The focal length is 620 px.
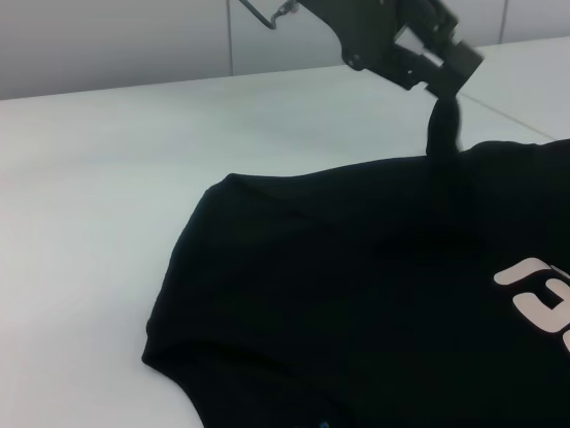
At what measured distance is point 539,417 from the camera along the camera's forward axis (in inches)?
11.67

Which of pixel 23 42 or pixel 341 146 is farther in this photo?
pixel 23 42

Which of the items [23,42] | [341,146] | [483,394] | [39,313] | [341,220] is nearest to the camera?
[483,394]

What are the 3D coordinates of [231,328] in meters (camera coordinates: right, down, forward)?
(-0.030, 0.064, 0.351)

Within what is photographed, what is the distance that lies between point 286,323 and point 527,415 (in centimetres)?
13.2

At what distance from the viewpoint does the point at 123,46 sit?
0.784 meters

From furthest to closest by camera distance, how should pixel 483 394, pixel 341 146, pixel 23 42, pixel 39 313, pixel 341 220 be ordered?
pixel 23 42
pixel 341 146
pixel 341 220
pixel 39 313
pixel 483 394

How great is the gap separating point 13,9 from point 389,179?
1.655 ft

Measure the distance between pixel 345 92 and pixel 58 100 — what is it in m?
0.327

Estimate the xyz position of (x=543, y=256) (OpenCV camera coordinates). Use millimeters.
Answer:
(169, 28, 411)

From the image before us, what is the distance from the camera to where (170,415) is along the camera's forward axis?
1.003 feet

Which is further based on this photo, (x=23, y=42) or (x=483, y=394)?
(x=23, y=42)

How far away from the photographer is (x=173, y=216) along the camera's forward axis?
477 mm

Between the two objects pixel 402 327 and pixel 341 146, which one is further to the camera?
pixel 341 146

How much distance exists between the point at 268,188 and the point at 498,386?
245 millimetres

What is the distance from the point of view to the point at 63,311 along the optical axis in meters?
0.378

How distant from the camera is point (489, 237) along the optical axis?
0.433 m

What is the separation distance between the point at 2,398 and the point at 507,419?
246mm

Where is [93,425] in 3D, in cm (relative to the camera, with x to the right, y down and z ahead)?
(-9.1, 10.0, 30.2)

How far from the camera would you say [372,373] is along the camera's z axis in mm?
323

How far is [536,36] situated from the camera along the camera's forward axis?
0.938 m

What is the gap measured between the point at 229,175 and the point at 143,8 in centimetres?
35.5

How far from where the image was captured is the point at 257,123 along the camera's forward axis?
25.32 inches
